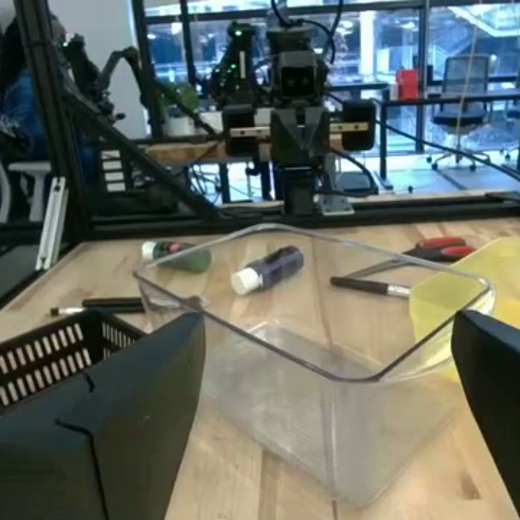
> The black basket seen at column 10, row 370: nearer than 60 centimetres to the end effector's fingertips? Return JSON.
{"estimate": true}
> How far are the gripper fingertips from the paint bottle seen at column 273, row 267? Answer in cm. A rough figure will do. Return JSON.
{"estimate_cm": 45}
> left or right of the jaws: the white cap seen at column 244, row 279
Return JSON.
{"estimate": "left"}
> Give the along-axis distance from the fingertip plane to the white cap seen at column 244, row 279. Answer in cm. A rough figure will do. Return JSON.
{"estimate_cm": 40}
